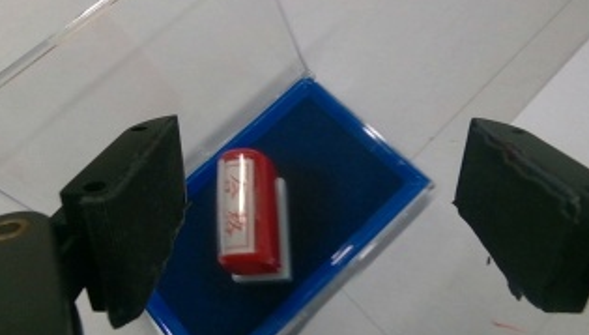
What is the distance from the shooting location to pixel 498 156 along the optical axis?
0.303 feet

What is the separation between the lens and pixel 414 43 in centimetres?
23.2

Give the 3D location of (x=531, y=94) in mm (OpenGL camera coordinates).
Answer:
(125, 38, -214)

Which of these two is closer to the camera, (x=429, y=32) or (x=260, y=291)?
(x=260, y=291)

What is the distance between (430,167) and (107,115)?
0.589ft

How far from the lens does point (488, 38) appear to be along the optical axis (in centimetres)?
22.8

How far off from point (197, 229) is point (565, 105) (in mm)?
196

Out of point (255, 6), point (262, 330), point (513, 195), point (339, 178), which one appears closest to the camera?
point (513, 195)

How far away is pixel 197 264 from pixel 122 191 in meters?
0.12

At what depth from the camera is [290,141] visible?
201 millimetres

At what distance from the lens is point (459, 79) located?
22.1 cm

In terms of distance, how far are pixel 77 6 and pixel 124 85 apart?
0.07 meters

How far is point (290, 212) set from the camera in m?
0.19

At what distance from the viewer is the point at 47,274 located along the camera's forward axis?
0.200ft

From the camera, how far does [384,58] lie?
23.0 cm

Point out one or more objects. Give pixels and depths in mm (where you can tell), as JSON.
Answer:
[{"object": "red stamp", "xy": [245, 210]}, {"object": "blue case", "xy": [348, 173], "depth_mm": 192}]

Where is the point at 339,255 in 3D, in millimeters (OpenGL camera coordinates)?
(20, -39, -178)

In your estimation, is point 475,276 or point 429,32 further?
point 429,32
